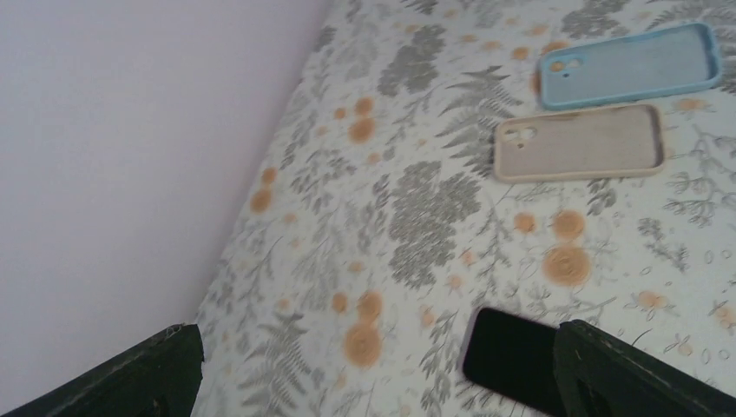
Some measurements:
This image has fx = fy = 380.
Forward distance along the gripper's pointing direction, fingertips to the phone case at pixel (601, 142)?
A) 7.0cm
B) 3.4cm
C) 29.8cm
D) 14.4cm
C) 29.8cm
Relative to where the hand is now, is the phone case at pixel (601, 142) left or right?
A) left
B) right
B) right
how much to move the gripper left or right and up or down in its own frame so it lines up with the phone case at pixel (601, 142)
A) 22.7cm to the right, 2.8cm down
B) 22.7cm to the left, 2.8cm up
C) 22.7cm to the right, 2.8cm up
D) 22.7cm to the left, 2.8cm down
A) 22.7cm to the right, 2.8cm down
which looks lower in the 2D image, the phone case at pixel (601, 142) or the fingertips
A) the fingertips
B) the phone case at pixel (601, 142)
A) the fingertips
